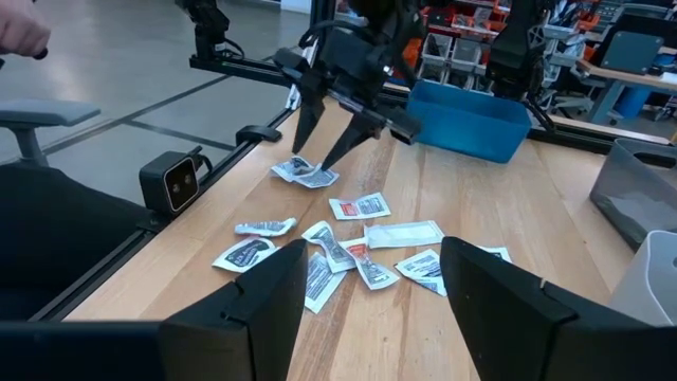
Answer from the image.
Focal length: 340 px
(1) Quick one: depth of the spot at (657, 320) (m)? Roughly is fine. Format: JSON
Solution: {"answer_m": 0.23}
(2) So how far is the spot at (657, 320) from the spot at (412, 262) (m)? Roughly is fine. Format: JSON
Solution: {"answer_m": 0.18}
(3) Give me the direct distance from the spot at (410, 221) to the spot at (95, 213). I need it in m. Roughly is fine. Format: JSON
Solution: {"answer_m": 0.52}
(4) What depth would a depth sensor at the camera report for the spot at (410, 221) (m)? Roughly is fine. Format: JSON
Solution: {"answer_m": 0.38}
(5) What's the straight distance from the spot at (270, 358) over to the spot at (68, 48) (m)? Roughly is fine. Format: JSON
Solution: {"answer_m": 4.06}
